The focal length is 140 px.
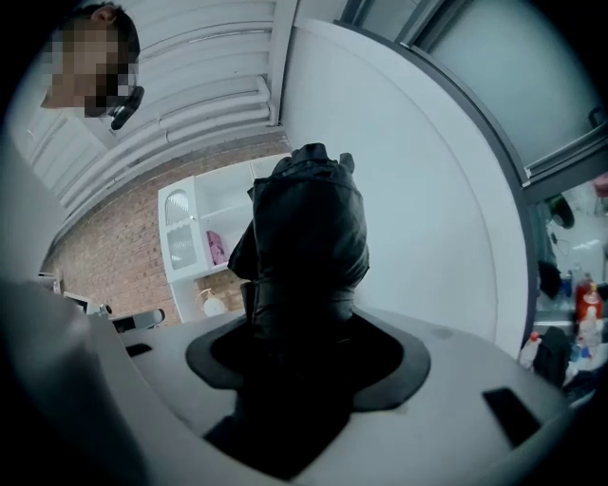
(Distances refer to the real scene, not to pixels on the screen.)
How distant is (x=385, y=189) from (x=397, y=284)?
436mm

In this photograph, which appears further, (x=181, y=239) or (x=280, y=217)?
(x=181, y=239)

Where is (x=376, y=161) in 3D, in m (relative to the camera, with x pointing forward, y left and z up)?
(0.527, -0.305, 0.322)

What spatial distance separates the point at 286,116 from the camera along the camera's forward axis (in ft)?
4.11

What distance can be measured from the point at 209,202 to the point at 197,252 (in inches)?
19.60

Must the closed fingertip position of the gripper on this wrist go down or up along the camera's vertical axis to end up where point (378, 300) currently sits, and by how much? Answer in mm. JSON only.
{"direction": "down", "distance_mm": 312}

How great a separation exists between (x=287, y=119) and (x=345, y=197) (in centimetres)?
172.0

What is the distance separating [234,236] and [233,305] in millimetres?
550

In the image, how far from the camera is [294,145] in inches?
51.93

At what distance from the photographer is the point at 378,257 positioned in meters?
0.68

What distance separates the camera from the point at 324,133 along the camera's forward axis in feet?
2.60

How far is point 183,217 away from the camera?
2.578 ft

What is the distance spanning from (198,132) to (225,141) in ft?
1.10

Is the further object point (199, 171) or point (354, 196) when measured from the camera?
point (199, 171)

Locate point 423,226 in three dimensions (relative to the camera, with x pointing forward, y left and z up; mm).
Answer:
(419, -417, 41)

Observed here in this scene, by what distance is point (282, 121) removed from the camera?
1.41 metres

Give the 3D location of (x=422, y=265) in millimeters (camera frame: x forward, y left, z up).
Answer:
(451, -447, -103)

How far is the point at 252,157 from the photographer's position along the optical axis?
1321 millimetres

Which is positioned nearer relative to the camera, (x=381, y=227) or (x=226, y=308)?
(x=381, y=227)

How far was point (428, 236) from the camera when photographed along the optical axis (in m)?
0.41

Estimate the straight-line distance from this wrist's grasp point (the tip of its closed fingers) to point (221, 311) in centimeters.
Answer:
98.0

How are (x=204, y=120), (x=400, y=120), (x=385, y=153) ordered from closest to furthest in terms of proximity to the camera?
(x=400, y=120)
(x=385, y=153)
(x=204, y=120)

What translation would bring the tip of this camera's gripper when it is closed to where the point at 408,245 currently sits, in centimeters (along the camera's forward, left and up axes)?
(38.8, -42.1, 2.4)

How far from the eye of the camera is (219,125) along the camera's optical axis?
1.06 metres

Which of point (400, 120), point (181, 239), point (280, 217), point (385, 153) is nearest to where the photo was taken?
point (280, 217)

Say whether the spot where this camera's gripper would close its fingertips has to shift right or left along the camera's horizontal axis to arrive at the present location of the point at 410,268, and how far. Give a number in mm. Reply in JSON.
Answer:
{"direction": "right", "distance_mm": 445}

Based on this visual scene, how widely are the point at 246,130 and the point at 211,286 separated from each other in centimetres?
159.9
